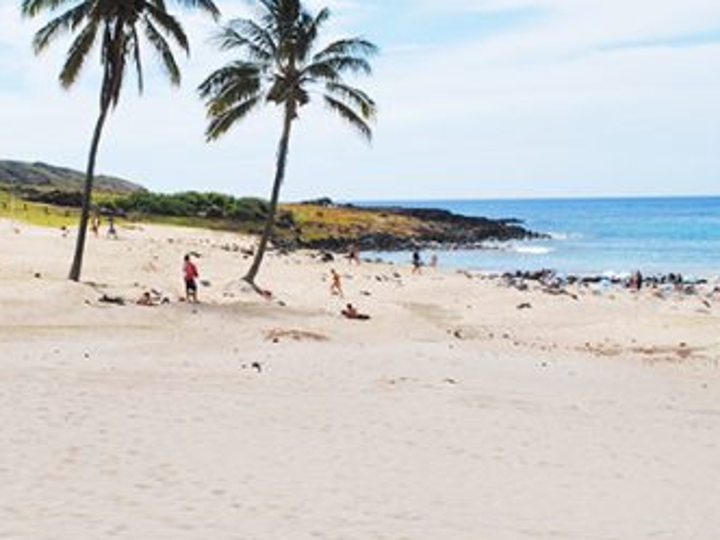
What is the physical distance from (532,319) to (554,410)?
1794 cm

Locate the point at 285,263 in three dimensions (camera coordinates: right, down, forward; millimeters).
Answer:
(-3704, -326, 47995)

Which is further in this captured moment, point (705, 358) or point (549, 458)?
point (705, 358)

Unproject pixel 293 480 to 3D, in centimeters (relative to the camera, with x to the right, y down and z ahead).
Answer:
(-68, 207, 992)

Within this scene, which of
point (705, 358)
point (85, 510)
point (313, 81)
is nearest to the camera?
point (85, 510)

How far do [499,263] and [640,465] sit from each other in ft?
183

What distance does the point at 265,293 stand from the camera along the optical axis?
109 ft

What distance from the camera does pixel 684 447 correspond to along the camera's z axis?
43.9 ft

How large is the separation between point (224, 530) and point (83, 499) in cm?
137

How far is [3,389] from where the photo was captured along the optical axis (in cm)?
1323

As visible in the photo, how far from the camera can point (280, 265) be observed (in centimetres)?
4640

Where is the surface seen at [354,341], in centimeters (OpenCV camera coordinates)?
(-19, 160, 2274)

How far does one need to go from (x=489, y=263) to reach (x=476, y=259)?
351cm

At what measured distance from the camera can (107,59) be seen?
28959mm

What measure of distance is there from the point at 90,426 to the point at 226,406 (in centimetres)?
247

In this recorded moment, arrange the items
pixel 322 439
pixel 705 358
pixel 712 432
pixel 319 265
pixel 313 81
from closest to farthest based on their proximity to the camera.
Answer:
1. pixel 322 439
2. pixel 712 432
3. pixel 705 358
4. pixel 313 81
5. pixel 319 265

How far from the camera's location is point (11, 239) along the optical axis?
140 feet

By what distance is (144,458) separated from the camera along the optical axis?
10159 millimetres

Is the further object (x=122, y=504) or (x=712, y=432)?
(x=712, y=432)

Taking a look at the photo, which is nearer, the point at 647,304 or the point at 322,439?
the point at 322,439

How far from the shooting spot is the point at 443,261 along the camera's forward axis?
67.5 meters

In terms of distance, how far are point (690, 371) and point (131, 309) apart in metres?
13.1

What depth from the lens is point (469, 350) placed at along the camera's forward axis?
22.2 metres
